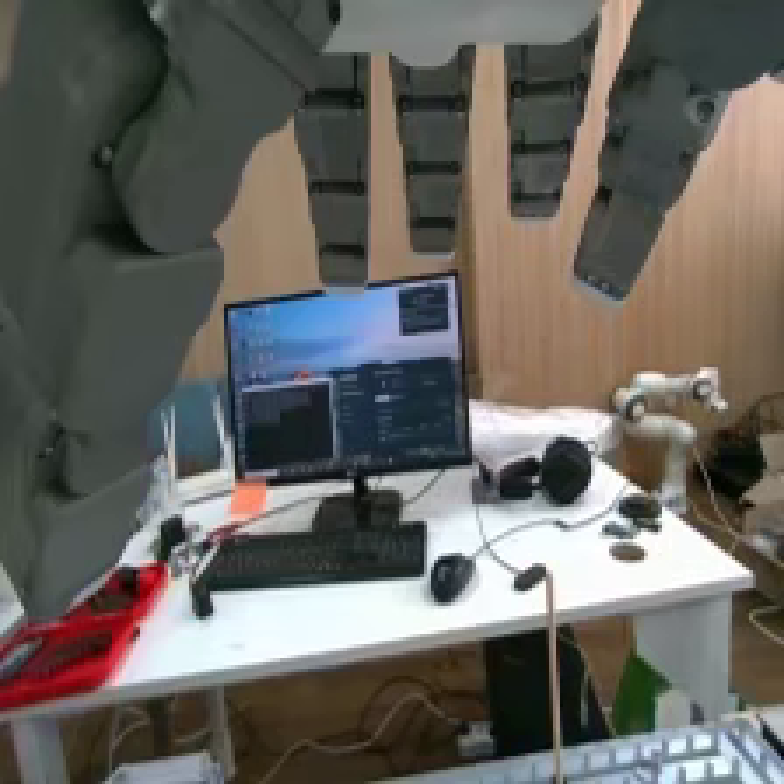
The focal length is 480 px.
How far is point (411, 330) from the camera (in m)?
1.078
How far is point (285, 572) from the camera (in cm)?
91.7
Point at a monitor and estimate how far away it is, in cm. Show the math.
Pixel: (372, 383)
Edge pixels: (234, 406), (464, 386)
Apparent span = sqrt((464 - 234)^2 + (406 - 386)^2) = 231 px
Actual span ≈ 53.2 cm
Depth = focal length * actual span / apparent span = 480 * 53.2 / 231 = 110.5 cm
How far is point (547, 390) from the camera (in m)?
2.750
